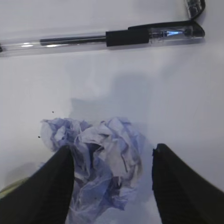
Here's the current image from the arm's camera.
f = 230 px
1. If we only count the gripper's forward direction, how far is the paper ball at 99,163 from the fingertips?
approx. 1.1 centimetres
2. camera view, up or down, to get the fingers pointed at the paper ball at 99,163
down
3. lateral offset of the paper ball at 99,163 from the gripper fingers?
left: 0.8 centimetres
